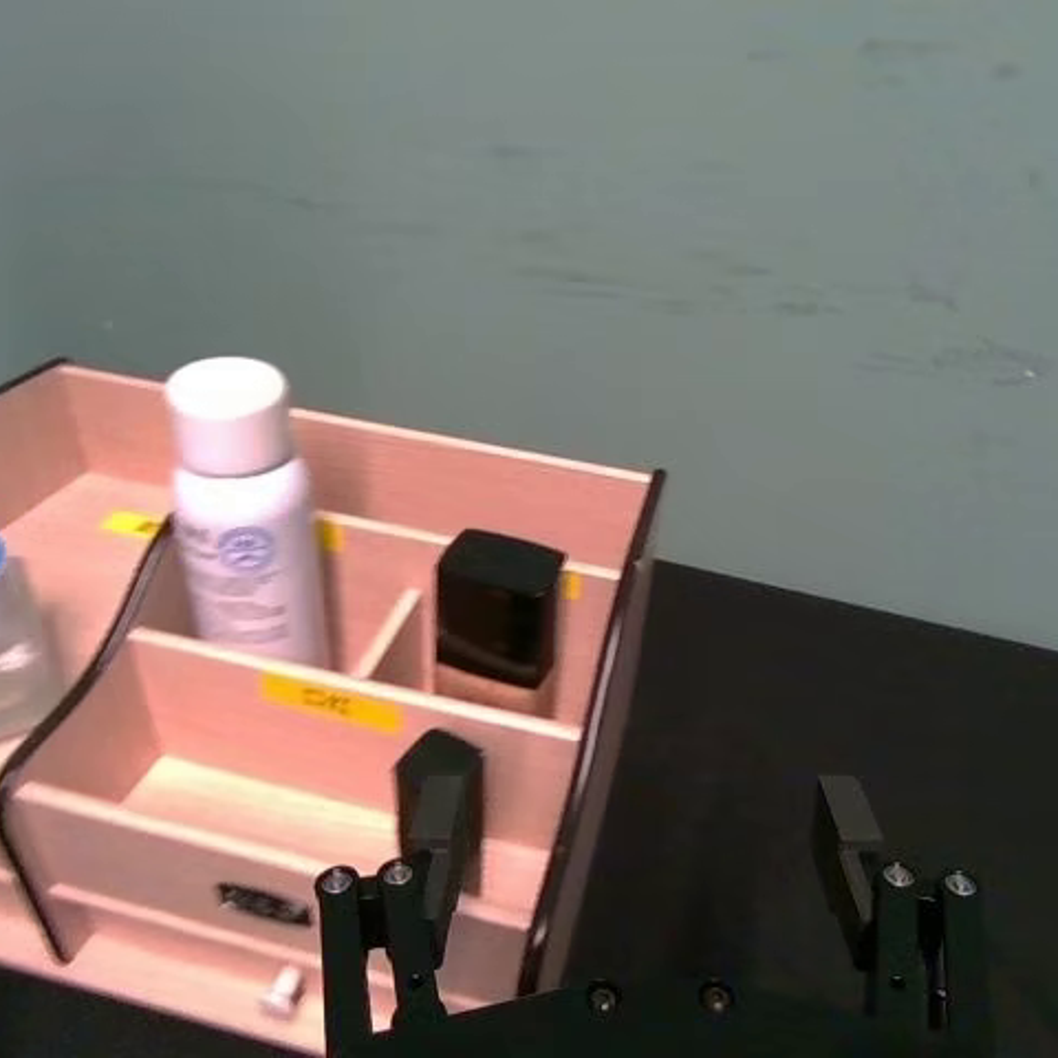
grip width for the white cap at (230, 419):
0.033 meters.
